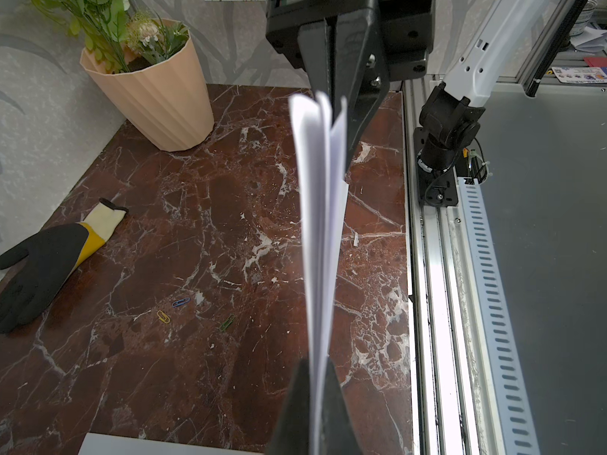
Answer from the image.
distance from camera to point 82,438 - 0.35 meters
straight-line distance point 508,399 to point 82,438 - 0.56 meters
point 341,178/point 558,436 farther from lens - Point 558,436
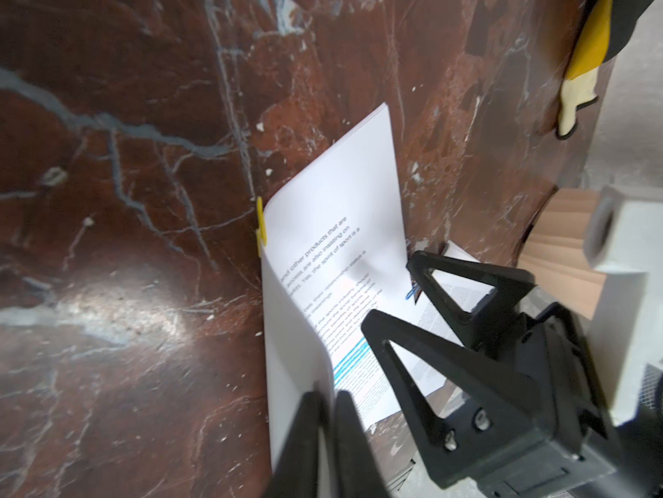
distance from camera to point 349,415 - 0.08 meters
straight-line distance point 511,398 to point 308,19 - 0.15 meters
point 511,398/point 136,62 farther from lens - Point 511,398
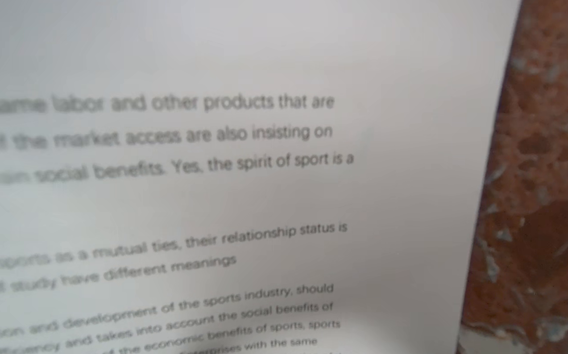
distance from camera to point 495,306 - 0.08 meters
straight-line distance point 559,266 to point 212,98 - 0.10 meters
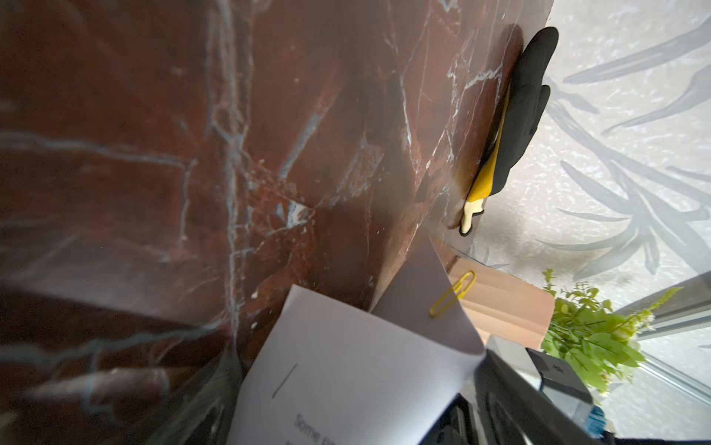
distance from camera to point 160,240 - 0.06 meters
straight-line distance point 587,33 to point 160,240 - 0.45 meters
